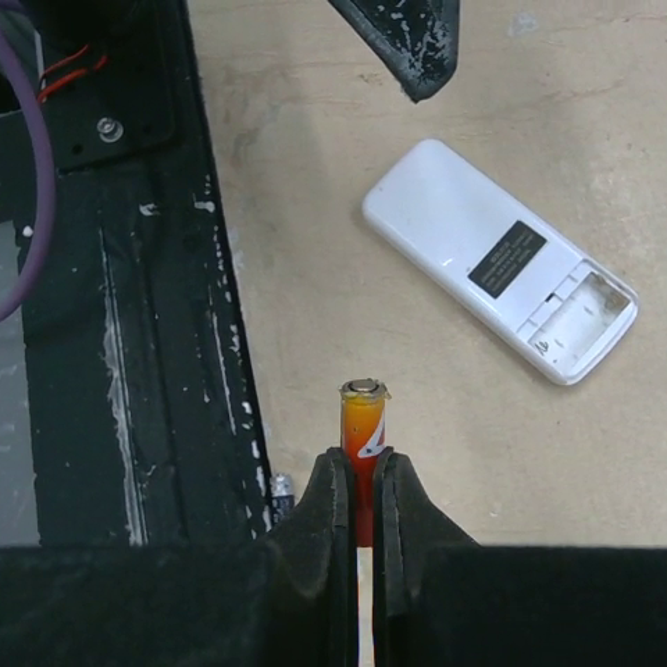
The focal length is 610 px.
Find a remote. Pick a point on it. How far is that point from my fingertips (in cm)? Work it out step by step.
Where the fingertips would meet: pixel (369, 448), depth ~ 14.8 cm
Remote: pixel (496, 260), depth ~ 27.7 cm
Forward = object depth - fingertip depth = 27.7 - 14.8 = 12.9 cm
Right of the fingertips ~ 5.7 cm
Down from the fingertips ~ -6.3 cm
Distance = sqrt(forward**2 + right**2 + down**2) = sqrt(12.9**2 + 5.7**2 + (-6.3)**2) = 15.4 cm
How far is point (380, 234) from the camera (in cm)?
29.6
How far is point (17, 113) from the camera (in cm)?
33.9
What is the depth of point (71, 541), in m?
0.280
